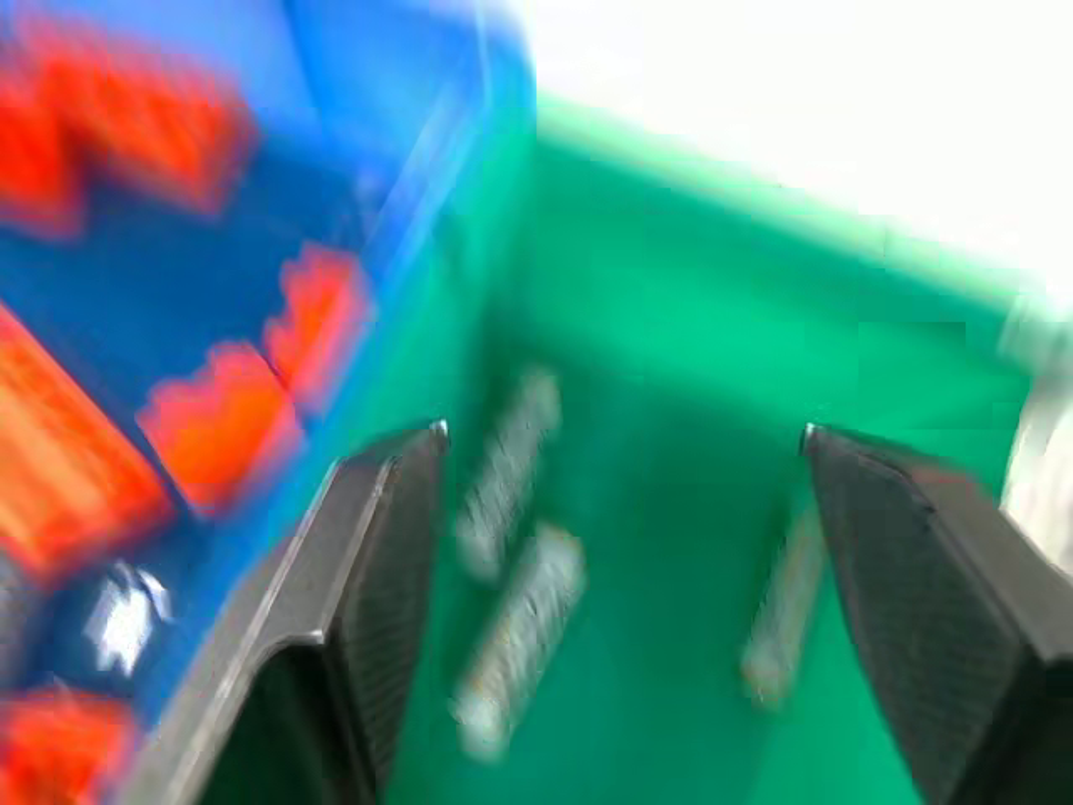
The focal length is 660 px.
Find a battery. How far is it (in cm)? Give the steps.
Location: (545, 587)
Edge pixels: (468, 752), (570, 535)
Span in pixels = √((570 − 468)² + (752 − 535)²) = 240 px
Real span ≈ 6.0 cm
Depth = focal length × real span / span in pixels = 660 × 6.0 / 240 = 16.5 cm
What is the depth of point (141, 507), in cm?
15.6
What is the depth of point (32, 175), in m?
0.183
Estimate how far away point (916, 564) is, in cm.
7.0
